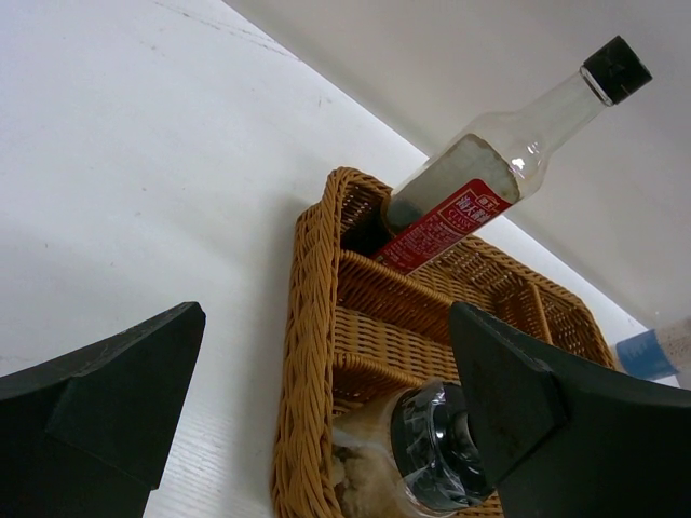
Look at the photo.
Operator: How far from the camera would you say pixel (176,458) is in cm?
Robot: 23.5 centimetres
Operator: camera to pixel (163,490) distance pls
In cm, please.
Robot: 22.4 centimetres
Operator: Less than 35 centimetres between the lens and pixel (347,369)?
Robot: yes
